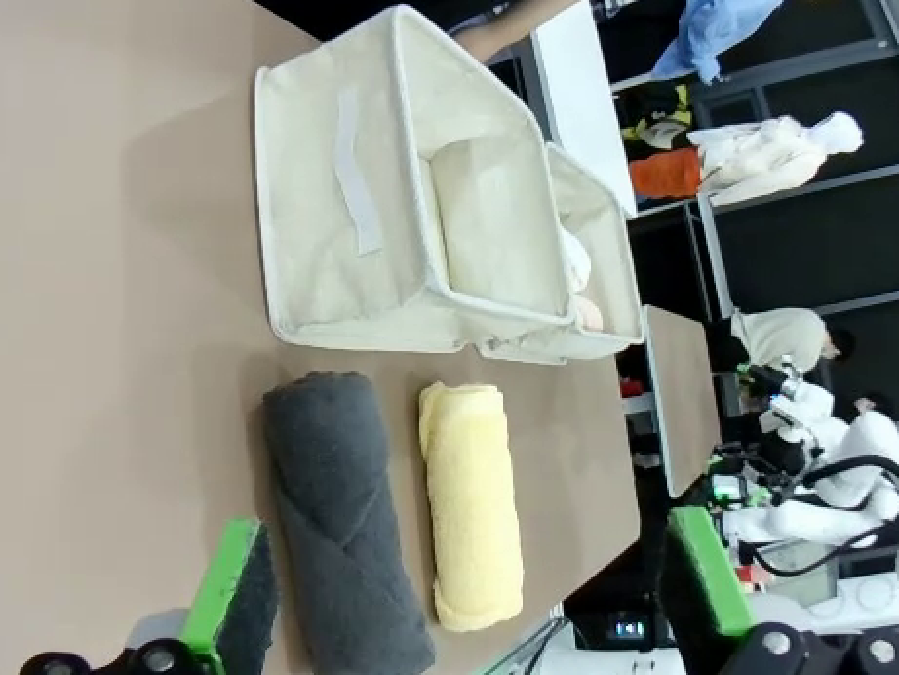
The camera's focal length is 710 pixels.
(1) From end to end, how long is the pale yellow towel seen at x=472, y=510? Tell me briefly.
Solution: Lengthwise, the pale yellow towel seen at x=472, y=510 comes in at around 209 millimeters.
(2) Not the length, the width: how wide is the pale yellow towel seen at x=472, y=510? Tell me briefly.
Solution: The estimated width of the pale yellow towel seen at x=472, y=510 is 73 millimeters.
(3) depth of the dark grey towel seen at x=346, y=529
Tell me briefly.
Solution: From the lens, the dark grey towel seen at x=346, y=529 is about 419 millimeters away.
